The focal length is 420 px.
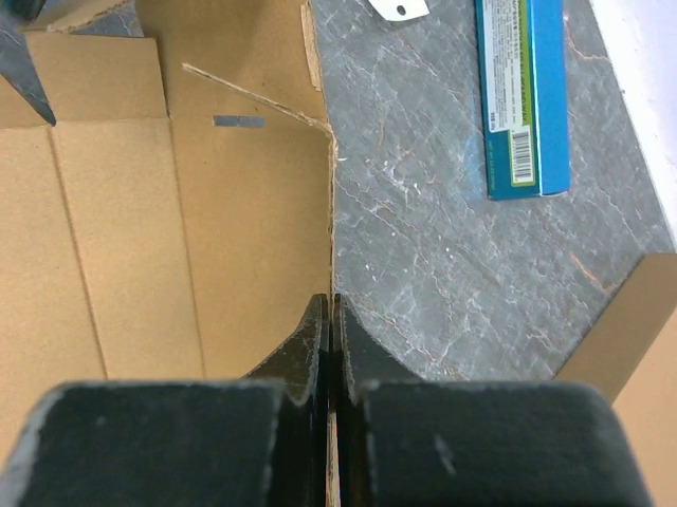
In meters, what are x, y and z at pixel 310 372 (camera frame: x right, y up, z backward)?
(-0.005, -0.023, -0.082)

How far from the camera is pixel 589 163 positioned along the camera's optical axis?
42.0 centimetres

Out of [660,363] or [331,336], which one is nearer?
[331,336]

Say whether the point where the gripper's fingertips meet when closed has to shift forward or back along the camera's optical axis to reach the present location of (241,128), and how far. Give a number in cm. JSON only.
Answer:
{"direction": "forward", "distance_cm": 2.8}

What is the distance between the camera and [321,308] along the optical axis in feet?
0.424

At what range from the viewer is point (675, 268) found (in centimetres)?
43.1

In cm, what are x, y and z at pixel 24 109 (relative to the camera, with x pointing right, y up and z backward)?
(-14.4, 6.7, -18.8)

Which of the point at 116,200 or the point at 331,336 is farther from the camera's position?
the point at 116,200

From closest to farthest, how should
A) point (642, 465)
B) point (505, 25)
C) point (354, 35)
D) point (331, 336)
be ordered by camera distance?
1. point (331, 336)
2. point (354, 35)
3. point (505, 25)
4. point (642, 465)

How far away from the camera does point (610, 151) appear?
435mm

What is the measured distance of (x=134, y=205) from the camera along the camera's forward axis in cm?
20.1

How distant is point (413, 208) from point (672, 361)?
1.014 ft

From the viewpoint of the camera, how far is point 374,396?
3.5 centimetres

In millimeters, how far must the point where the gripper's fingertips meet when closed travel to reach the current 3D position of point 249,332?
79

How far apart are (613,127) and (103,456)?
1.744 ft

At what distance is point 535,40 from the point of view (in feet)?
0.983

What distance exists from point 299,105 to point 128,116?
0.098 m

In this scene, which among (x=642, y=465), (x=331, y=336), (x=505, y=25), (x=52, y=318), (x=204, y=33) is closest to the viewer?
(x=331, y=336)

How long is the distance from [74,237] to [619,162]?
0.506 meters

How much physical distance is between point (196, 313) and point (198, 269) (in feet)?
0.082

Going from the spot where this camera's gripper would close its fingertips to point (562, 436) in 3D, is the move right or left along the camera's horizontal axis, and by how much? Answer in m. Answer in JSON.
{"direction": "right", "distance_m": 0.020}

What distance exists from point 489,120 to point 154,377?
12.16 inches

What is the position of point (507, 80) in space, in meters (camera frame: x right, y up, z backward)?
(0.133, 0.136, -0.321)

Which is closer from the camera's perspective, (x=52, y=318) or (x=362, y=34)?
(x=52, y=318)

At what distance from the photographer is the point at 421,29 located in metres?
0.315

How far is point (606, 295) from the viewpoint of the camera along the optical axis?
1.466ft

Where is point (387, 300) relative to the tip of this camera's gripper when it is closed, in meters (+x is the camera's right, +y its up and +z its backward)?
(0.041, -0.017, -0.165)
